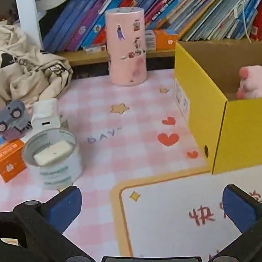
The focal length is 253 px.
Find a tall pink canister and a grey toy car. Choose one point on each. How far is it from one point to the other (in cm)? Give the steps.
Tall pink canister: at (126, 45), depth ~ 49.7 cm
Grey toy car: at (12, 119), depth ~ 32.5 cm
Difference in the image plane ~ 21.6 cm
Depth difference = 49.7 - 32.5 = 17.2 cm
Distance = sqrt(difference in the image plane**2 + depth difference**2) = sqrt(21.6**2 + 17.2**2) = 27.6 cm
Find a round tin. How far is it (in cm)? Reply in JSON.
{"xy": [54, 162], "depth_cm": 30.7}
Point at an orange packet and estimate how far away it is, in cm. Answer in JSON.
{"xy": [5, 158], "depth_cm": 31.7}
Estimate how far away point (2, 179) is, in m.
0.32
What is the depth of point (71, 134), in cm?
34.9
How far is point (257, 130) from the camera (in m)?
0.31
